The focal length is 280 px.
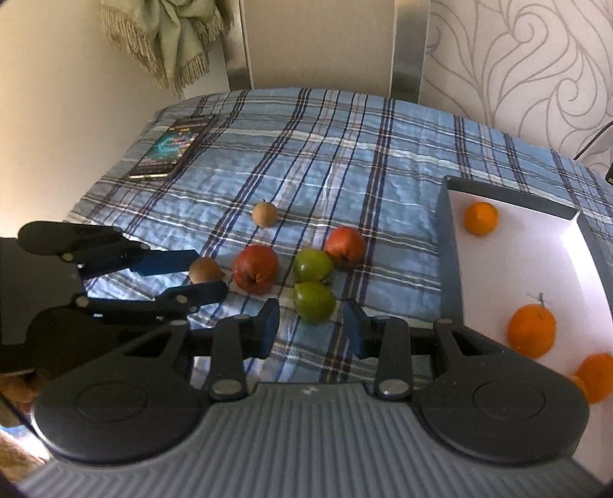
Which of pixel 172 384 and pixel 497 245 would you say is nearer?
pixel 172 384

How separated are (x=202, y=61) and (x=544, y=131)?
28.54 inches

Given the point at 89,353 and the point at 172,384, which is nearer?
the point at 172,384

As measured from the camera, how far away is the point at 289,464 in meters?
0.036

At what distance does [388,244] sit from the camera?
237 millimetres

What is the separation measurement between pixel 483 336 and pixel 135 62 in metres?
0.665

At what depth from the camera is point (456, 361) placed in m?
0.061

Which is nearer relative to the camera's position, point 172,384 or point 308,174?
point 172,384

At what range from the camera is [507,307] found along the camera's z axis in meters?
0.183

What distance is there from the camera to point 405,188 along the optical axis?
287 mm

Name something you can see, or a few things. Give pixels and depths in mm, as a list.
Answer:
- phone (172, 148): 354 mm
- grey box (448, 245): 196 mm

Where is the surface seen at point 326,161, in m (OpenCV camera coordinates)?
(0.018, -0.085, 0.323)

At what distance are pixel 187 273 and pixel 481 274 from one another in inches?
9.77

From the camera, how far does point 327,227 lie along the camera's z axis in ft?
0.827

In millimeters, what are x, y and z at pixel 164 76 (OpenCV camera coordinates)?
(-290, -315, 446)

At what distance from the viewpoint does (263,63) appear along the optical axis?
0.503 m

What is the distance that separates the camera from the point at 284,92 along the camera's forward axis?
0.416 metres

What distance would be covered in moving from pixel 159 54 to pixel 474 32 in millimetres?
582
